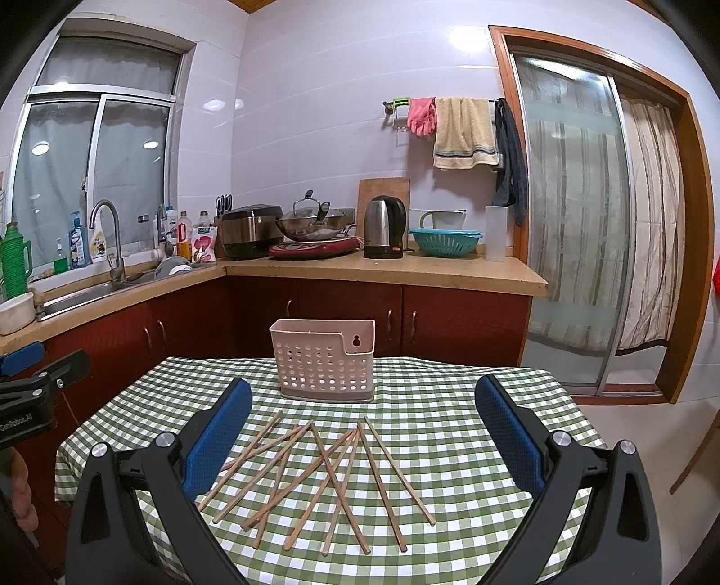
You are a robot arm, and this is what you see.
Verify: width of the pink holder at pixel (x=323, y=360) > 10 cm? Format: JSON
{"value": true}
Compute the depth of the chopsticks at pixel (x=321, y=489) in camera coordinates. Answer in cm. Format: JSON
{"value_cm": 30.0}
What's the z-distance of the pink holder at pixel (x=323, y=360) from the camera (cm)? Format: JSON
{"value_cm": 47.7}
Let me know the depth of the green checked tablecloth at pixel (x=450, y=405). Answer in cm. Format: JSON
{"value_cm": 47.6}
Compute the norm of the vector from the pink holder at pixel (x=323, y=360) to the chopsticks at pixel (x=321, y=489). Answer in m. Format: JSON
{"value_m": 0.228}
